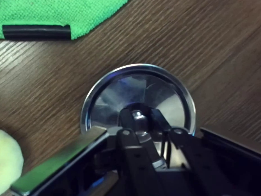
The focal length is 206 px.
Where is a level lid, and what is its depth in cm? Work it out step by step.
Location: (138, 87)
Edge pixels: (85, 98), (193, 99)
Size in the image = √((193 - 85)² + (99 - 98)²) = 108 px
Real size ≈ 9.5 cm
Depth = focal length × real size / size in the image = 206 × 9.5 / 108 = 18.1 cm
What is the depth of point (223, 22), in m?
0.18
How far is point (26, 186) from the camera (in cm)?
8.2
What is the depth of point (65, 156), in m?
0.10
